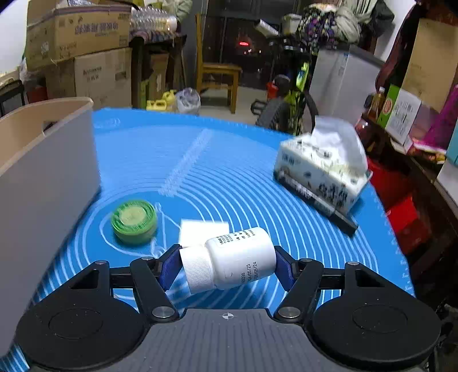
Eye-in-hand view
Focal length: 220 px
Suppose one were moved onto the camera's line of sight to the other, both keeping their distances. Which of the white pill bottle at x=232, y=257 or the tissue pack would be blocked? The tissue pack.
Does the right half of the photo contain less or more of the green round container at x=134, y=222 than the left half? Less.
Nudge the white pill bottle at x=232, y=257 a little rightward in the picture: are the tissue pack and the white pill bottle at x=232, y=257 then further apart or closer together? Closer together.
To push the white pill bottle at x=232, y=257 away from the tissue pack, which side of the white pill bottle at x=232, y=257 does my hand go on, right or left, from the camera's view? Right.
